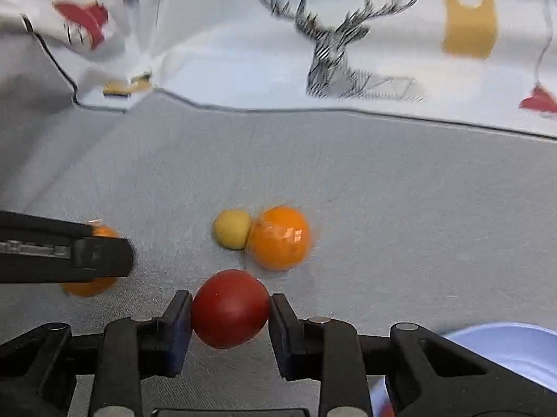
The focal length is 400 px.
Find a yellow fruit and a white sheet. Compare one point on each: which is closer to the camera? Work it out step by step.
Yellow fruit: at (232, 229), depth ≈ 25.2 cm
White sheet: at (341, 14), depth ≈ 38.4 cm
Depths: 25.2 < 38.4
Closer to the camera: yellow fruit
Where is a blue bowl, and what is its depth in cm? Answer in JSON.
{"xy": [553, 362], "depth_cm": 15.9}
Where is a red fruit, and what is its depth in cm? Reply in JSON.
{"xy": [230, 308], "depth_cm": 13.2}
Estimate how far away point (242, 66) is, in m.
0.412
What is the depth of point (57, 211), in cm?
29.6
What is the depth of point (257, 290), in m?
0.139
